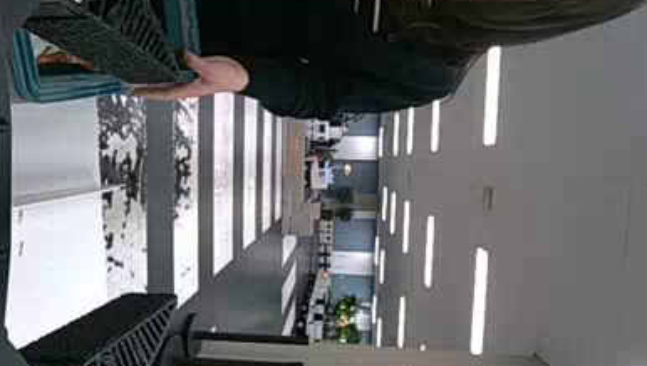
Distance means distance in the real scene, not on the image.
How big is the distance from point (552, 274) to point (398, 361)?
1330mm

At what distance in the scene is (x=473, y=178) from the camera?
445.5cm

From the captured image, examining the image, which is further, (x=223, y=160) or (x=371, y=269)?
(x=371, y=269)

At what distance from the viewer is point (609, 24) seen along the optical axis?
2274 mm

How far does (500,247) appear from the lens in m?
3.645

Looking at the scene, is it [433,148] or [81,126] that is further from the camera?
[433,148]

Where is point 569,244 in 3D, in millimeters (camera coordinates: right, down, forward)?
(1716, 429, 2556)

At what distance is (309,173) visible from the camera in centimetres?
902.1

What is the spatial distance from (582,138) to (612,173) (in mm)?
377

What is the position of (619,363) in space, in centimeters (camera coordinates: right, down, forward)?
(166.8, 101.9, 206.0)

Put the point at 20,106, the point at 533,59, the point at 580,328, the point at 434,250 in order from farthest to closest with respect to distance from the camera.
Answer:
the point at 434,250
the point at 533,59
the point at 580,328
the point at 20,106

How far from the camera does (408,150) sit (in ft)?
28.497

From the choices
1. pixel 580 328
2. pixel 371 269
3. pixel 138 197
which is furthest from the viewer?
pixel 371 269

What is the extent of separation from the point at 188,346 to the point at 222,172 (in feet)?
4.823

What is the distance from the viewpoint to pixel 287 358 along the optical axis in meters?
2.755

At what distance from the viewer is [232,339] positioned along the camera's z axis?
2.646 metres

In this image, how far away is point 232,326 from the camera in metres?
3.690

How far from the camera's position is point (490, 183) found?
395.9 cm

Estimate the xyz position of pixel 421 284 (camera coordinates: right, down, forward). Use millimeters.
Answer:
(1842, 1916, 6856)

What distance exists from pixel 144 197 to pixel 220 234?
4.294ft

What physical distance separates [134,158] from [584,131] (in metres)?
2.807

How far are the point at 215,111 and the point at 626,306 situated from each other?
3.081 m

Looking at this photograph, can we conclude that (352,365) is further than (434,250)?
No
